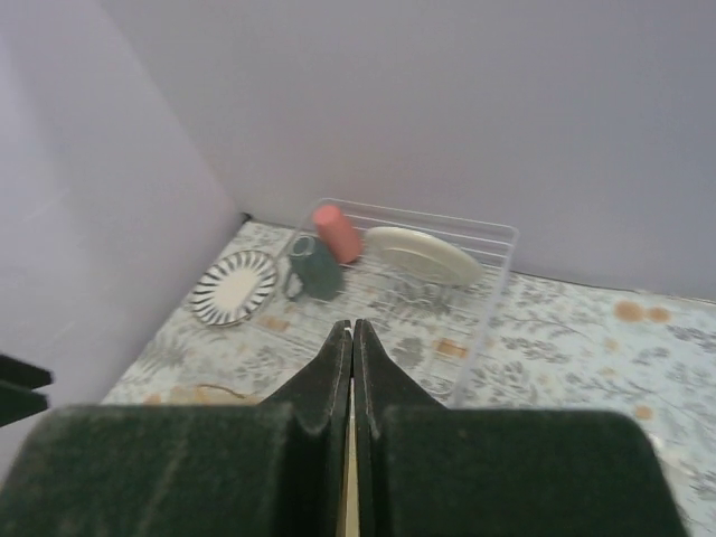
(1) Identify the one closer to the camera: the point at (581, 227) or the point at (382, 192).
Solution: The point at (581, 227)
(2) between the point at (53, 508) and the point at (375, 243) which is further from camera
Solution: The point at (375, 243)
(3) How far back from the lens is the point at (246, 474)? In centimetres, please.
Solution: Approx. 3.1 centimetres
(4) Give me the range from the camera to the point at (374, 414). In centimetres, please.
Solution: Approx. 7.3 centimetres
(5) Give the depth of the point at (427, 99) relative to the camera. In centimetres, please.
Solution: Approx. 62.9 centimetres
(6) need distance the point at (382, 192) to the point at (427, 99)
In centimetres, please.
Solution: Approx. 22.9 centimetres
